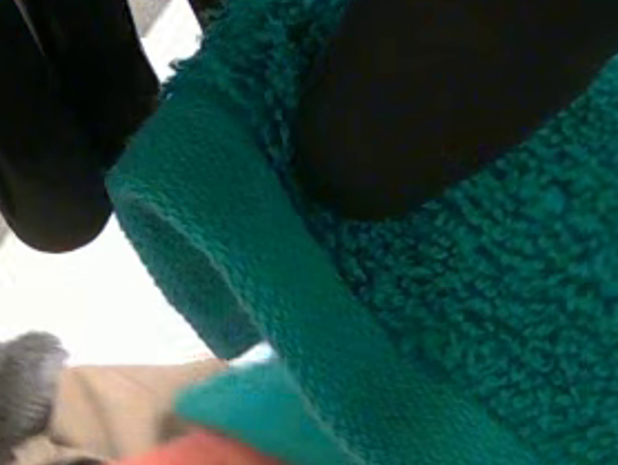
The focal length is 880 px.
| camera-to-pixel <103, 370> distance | 30.6 centimetres |
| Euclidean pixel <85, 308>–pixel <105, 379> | 14.6 centimetres |
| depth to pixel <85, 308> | 43.9 centimetres |
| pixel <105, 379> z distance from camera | 30.0 centimetres |
